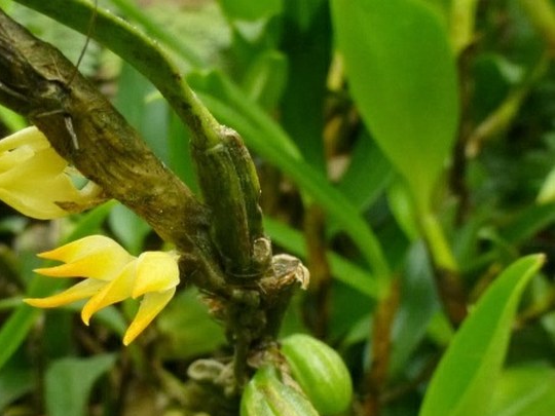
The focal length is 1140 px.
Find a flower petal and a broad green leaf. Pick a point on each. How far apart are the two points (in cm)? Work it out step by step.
Flower petal: pixel (88, 259), depth ~ 14.6 cm
Broad green leaf: pixel (460, 401), depth ~ 17.3 cm
Gap in the image plane ~ 5.8 cm
Depth gap = 17.3 - 14.6 = 2.7 cm
Total distance = sqrt(gap in the image plane**2 + depth gap**2) = sqrt(5.8**2 + 2.7**2) = 6.4 cm
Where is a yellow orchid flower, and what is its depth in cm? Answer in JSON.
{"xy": [111, 278], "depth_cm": 14.7}
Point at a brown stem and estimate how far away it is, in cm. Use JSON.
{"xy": [376, 378], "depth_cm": 23.7}
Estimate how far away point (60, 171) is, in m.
0.146
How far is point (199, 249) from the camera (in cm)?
15.3
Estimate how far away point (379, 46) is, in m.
0.225
